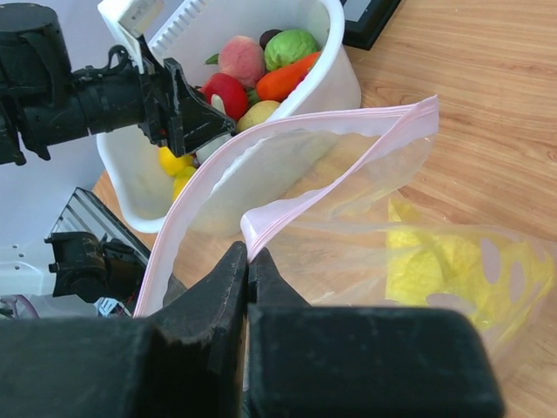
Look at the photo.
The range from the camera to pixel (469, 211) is 39.2 cm.
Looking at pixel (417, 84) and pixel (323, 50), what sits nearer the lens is pixel (323, 50).
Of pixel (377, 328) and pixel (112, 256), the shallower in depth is pixel (377, 328).
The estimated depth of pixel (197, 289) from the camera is 9.7 cm.
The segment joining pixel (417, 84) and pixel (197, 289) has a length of 45.2 cm.
